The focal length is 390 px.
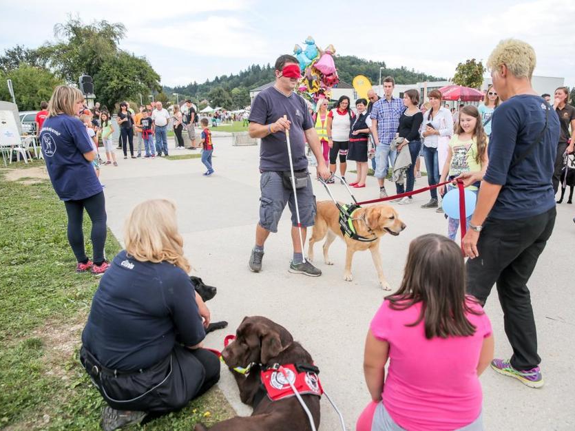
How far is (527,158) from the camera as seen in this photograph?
2.30 metres

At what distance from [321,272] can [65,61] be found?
134ft

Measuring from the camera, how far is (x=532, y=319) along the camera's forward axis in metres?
2.58

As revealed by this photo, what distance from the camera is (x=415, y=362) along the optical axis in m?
1.55

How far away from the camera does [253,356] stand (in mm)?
2457

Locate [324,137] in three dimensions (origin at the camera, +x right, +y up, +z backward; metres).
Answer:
(0.94, 1.97, -9.87)

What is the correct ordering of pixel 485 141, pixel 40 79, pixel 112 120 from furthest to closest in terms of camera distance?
1. pixel 40 79
2. pixel 112 120
3. pixel 485 141

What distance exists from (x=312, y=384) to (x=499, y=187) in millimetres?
1582

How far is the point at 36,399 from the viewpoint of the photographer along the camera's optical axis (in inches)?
103

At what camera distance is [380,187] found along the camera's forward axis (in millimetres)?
8126

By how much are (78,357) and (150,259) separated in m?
1.49

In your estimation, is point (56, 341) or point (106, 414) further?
point (56, 341)

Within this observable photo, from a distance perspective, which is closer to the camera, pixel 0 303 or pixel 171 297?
pixel 171 297

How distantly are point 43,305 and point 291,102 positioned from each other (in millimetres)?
3210

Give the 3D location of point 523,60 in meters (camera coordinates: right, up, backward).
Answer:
(1.38, 0.90, -2.25)

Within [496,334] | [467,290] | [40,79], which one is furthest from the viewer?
[40,79]

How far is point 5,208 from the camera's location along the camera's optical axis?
25.5 ft

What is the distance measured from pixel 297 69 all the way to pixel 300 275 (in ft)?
7.37

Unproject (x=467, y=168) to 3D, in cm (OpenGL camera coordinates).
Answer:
(219, 57, -471)

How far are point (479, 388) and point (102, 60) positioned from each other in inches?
1627

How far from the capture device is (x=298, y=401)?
82.4 inches

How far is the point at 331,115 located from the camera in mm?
9613
